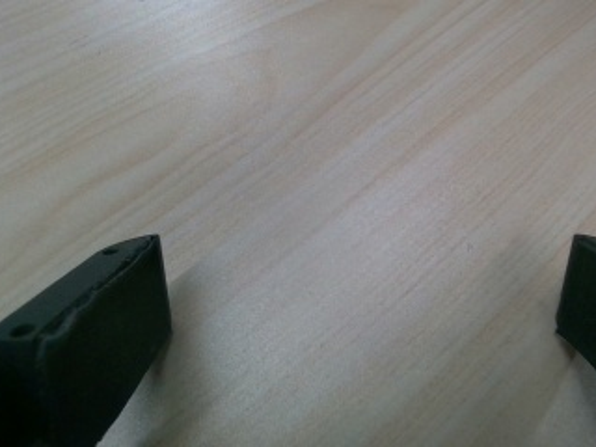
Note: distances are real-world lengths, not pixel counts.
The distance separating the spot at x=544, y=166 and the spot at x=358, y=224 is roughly 6.1 centimetres.
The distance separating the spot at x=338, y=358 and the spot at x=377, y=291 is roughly 2.0 centimetres.
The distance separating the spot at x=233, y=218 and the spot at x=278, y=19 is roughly 8.4 centimetres.
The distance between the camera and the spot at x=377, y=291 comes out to 10.4 centimetres.
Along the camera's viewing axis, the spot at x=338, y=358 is 9.7 centimetres out.
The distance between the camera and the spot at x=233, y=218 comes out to 11.6 centimetres.
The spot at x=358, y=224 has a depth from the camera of 11.3 centimetres.
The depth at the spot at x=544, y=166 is 11.8 centimetres.
